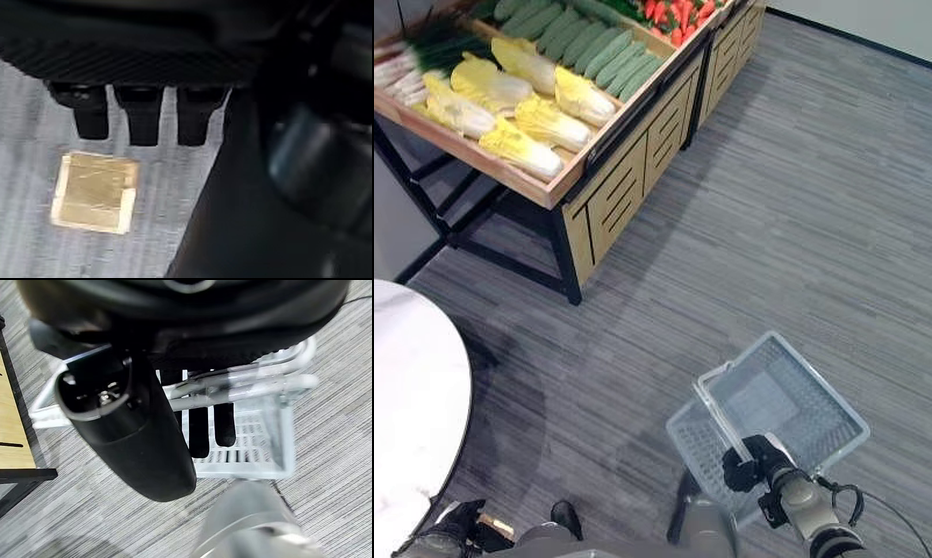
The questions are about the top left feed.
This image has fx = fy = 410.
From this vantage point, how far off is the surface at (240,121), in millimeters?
around 65 millimeters
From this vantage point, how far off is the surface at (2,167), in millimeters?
around 615 millimeters
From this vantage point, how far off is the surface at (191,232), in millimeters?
around 78 millimeters
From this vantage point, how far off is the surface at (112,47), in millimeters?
around 63 millimeters
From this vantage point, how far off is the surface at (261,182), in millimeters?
around 61 millimeters
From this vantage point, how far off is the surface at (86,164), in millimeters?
around 615 millimeters
